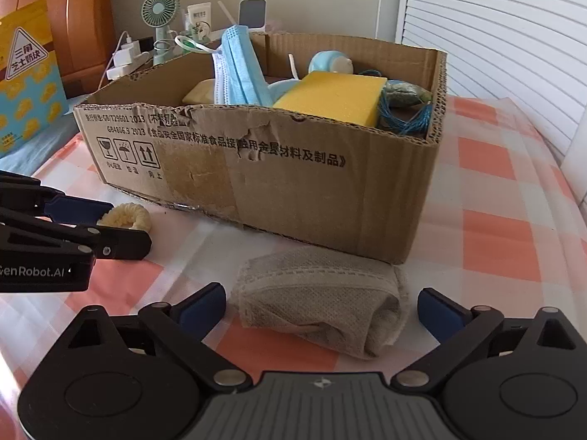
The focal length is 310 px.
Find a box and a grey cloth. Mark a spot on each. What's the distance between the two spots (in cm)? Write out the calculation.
Box: at (345, 187), depth: about 13.3 cm
Grey cloth: at (347, 303), depth: about 12.3 cm
Difference in the image plane: about 4.8 cm
Depth difference = 13.3 - 12.3 = 1.0 cm
Straight-line distance = sqrt(difference in the image plane^2 + depth difference^2) = sqrt(4.8^2 + 1.0^2) = 4.9 cm
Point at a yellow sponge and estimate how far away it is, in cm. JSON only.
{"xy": [343, 97], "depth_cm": 21.1}
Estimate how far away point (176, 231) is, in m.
0.181
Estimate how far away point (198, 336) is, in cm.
11.3
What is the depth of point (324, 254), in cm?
15.2
